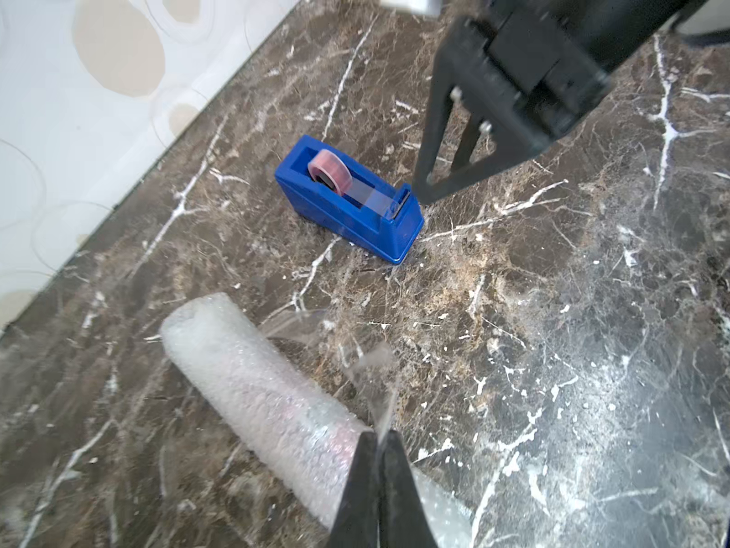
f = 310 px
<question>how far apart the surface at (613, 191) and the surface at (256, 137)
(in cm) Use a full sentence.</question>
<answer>The surface at (613, 191) and the surface at (256, 137) sit about 45.4 cm from each other.</answer>
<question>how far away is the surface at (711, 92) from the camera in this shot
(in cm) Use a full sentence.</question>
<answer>From the lens, the surface at (711, 92) is about 33.8 cm away.</answer>
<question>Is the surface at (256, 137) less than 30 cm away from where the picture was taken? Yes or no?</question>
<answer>No.</answer>
